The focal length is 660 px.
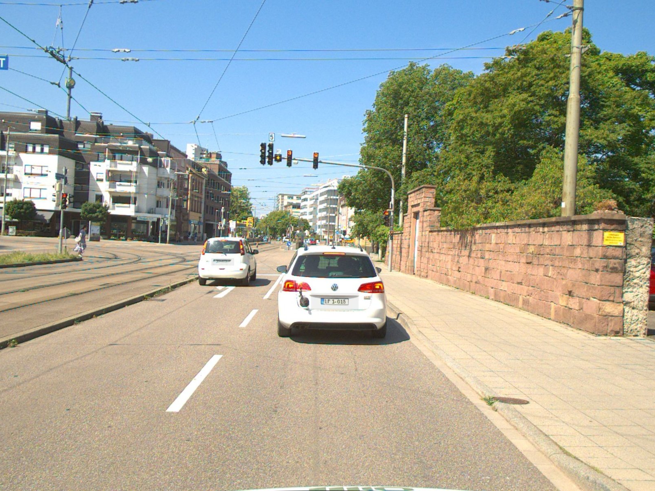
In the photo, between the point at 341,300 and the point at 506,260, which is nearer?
the point at 341,300

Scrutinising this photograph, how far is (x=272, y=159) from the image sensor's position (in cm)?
3491

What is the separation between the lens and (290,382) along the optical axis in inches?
290

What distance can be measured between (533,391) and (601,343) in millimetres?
4084

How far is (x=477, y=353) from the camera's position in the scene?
9319 millimetres

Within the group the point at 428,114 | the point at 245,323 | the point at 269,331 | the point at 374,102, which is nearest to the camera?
the point at 269,331

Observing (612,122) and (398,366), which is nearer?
(398,366)

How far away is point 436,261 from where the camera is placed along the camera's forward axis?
84.2 ft

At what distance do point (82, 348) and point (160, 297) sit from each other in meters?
8.49

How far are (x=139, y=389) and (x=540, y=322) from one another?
331 inches

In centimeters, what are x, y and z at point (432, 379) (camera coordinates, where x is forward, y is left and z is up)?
(761, -121, -147)

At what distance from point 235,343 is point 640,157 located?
3049 cm

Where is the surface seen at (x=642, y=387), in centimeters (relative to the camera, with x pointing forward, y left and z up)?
(713, -339, -146)

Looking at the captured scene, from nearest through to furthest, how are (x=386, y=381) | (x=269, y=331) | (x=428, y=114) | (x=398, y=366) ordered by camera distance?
(x=386, y=381) → (x=398, y=366) → (x=269, y=331) → (x=428, y=114)

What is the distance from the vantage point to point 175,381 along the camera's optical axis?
7.20 metres

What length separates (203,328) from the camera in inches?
465

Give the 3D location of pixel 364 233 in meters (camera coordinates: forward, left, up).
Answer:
(73.11, -4.16, 1.23)

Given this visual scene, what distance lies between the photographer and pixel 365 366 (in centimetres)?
828

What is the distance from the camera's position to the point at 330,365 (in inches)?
327

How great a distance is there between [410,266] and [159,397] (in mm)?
26272

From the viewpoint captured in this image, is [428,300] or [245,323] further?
[428,300]

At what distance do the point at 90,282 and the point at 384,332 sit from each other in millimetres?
12749

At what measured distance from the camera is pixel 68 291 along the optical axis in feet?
55.2
